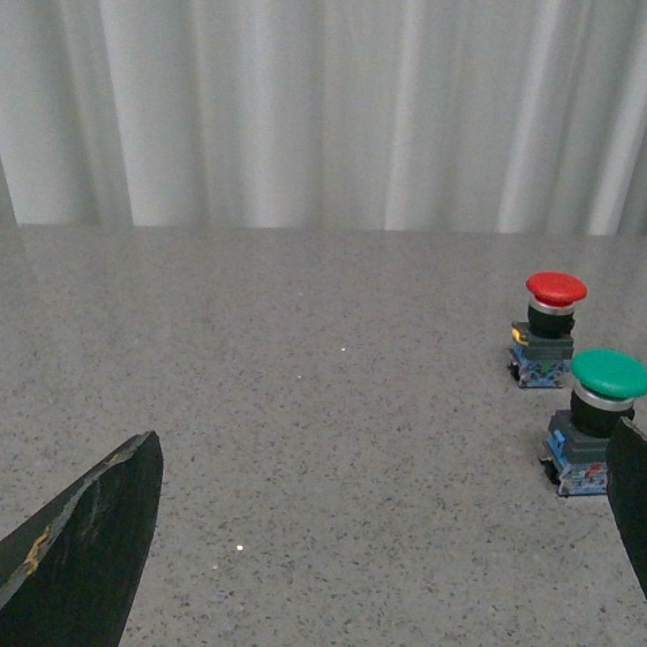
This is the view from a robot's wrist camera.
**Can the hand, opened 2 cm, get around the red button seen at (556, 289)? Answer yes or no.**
no

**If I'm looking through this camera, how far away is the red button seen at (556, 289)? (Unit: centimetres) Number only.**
34.9

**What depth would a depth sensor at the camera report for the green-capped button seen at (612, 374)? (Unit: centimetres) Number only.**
26.5

